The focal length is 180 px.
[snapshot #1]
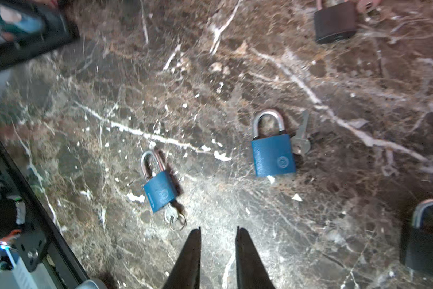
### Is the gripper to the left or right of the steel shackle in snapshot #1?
left

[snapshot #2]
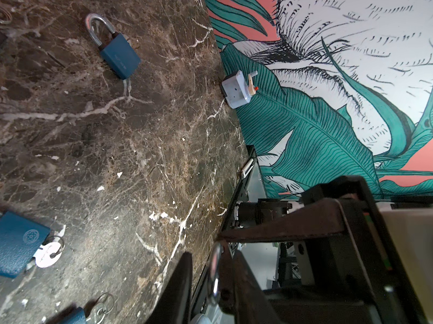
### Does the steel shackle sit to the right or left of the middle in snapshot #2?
left

